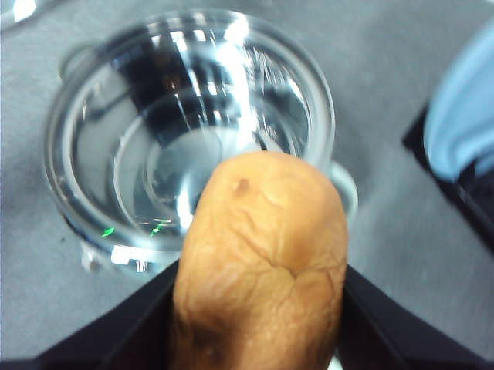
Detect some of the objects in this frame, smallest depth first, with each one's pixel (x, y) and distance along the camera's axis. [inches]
1. light blue object: [459, 124], 14.0 in
2. black object: [473, 195], 14.5 in

